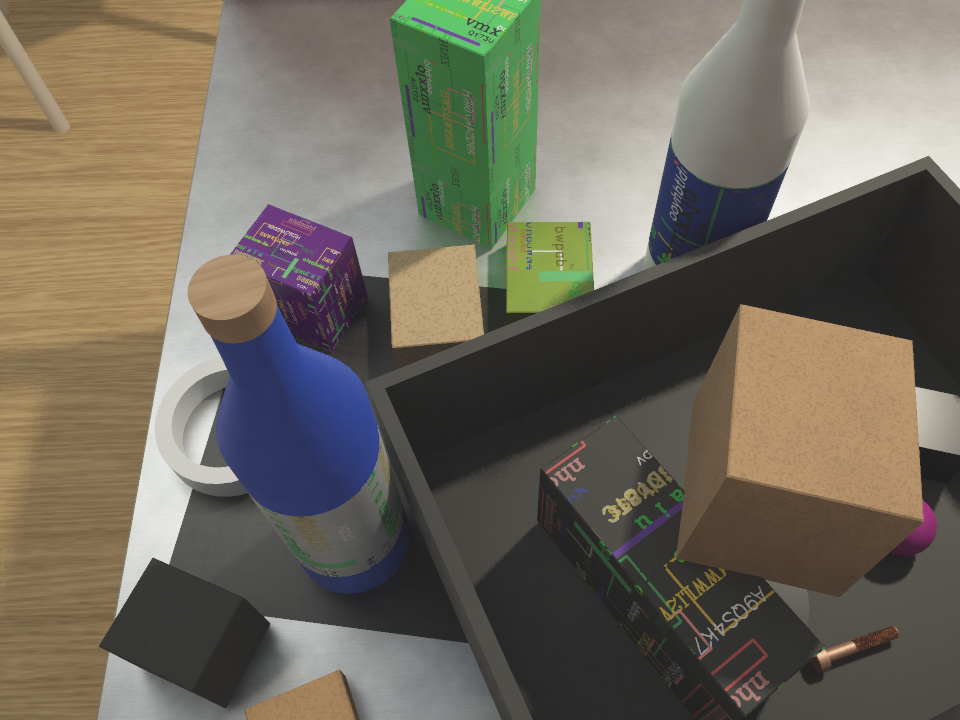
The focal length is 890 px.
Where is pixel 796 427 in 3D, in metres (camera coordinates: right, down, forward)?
(0.150, 0.032, 0.421)

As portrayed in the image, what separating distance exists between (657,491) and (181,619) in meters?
0.282

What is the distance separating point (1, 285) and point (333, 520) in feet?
4.113

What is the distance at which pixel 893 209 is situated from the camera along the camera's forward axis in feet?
2.015

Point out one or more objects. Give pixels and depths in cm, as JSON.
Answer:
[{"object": "bottle", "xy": [300, 435], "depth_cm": 40.1}]

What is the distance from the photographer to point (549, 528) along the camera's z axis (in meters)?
0.575

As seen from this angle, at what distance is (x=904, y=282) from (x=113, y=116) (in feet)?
4.807

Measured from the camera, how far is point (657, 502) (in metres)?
0.501

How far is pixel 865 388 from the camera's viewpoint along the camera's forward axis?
0.436 meters

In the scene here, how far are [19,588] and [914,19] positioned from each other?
127.4 cm

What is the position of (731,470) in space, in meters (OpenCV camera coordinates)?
(0.115, 0.050, 0.405)

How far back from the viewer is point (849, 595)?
0.566 meters

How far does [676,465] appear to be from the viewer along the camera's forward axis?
2.012 feet

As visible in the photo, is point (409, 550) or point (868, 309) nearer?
point (409, 550)

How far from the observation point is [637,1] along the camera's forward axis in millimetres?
851

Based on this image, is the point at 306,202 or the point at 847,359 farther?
the point at 306,202

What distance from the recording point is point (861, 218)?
60.4 centimetres

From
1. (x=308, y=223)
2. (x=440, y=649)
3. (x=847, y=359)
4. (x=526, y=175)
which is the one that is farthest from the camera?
(x=526, y=175)
